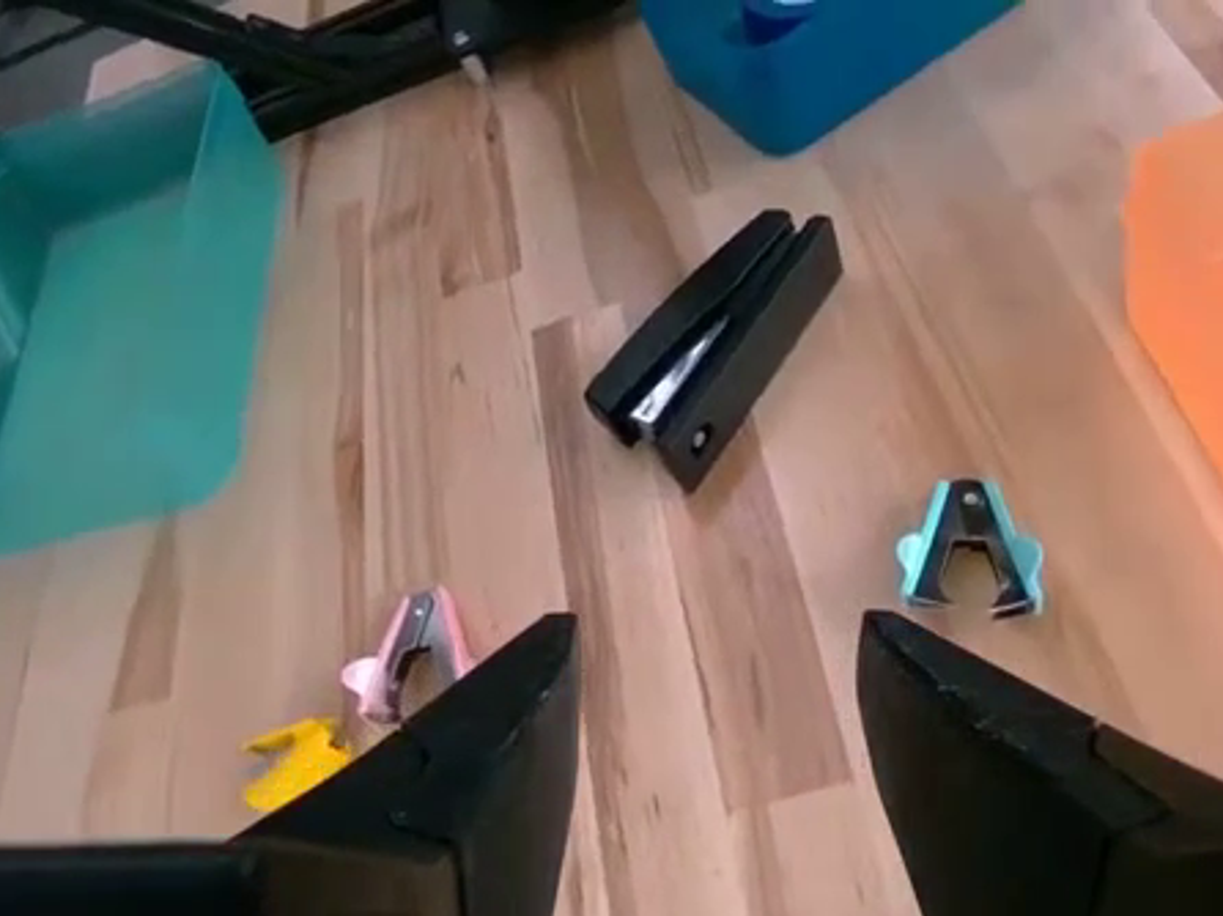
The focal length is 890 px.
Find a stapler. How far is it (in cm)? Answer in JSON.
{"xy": [675, 388], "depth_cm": 35.0}
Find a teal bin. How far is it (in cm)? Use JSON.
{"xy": [47, 399], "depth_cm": 50.0}
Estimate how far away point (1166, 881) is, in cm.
5.3
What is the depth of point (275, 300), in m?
0.482
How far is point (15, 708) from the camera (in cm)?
40.0
